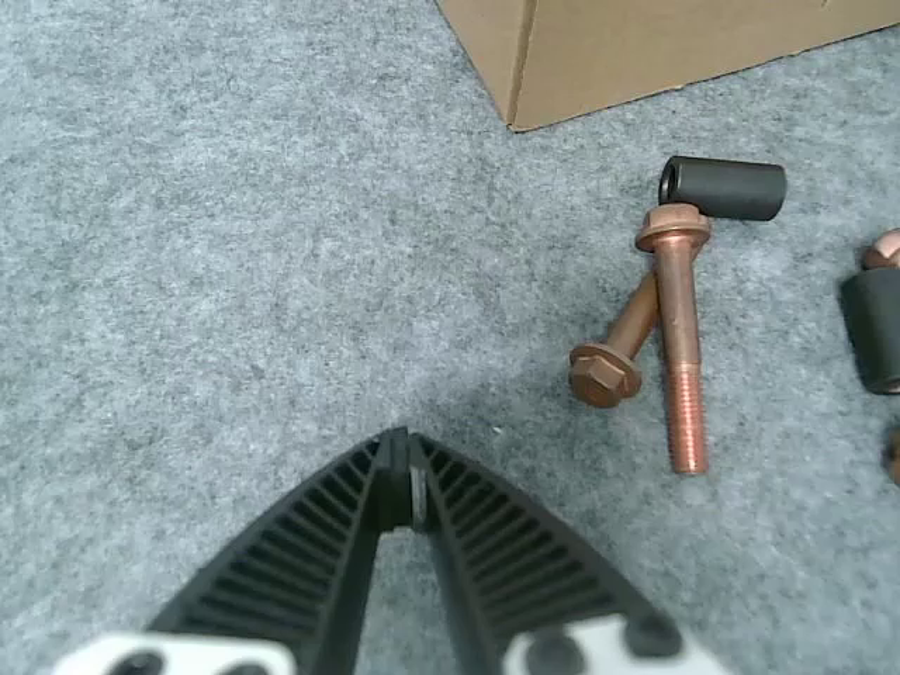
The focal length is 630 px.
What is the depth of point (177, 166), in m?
0.209
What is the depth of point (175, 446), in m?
0.171
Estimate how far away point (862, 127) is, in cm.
23.1
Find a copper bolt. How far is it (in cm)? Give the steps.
Location: (677, 231)
Edge pixels: (670, 451), (673, 204)
Apparent size = √((673 − 670)² + (451 − 204)²) = 247 px
True size ≈ 7.1 cm
Distance = focal length × true size ÷ apparent size = 630 × 7.1 ÷ 247 = 18.1 cm
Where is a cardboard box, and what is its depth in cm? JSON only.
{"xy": [554, 59], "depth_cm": 18.7}
